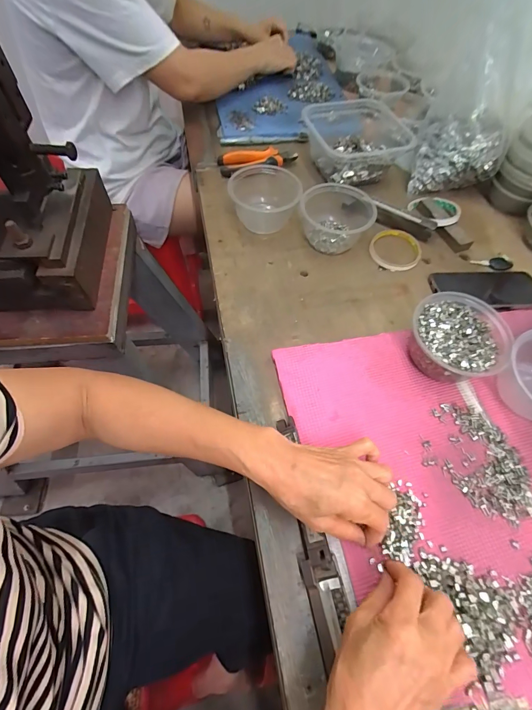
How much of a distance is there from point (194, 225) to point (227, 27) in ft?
1.55

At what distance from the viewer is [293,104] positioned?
2.497 feet

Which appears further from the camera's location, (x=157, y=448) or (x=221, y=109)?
(x=221, y=109)

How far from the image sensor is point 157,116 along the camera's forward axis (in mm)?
800

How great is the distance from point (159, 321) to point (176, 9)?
73.1 cm

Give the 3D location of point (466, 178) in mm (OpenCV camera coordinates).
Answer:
(367, -322, 617)

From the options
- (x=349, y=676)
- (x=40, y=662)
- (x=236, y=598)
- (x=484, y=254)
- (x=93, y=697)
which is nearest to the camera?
(x=349, y=676)

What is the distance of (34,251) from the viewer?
0.44m

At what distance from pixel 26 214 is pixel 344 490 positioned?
0.51m

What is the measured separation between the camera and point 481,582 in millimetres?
321

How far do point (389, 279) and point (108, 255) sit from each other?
467mm

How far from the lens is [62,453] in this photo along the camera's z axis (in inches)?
35.91

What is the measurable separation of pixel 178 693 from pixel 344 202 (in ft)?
3.06

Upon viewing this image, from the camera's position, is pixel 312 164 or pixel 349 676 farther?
pixel 312 164

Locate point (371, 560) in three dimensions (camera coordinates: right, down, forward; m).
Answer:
(0.103, 0.200, 0.328)

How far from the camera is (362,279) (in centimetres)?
52.7

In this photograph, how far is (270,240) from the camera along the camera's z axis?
559mm

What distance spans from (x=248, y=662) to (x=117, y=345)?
2.040ft

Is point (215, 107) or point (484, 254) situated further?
point (215, 107)

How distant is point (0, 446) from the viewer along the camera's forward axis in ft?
0.81

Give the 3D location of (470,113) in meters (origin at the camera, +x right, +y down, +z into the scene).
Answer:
(0.355, -0.419, 0.586)

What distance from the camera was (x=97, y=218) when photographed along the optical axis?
0.53 metres

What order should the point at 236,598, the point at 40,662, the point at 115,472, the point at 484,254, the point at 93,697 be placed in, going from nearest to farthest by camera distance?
the point at 40,662, the point at 93,697, the point at 236,598, the point at 484,254, the point at 115,472
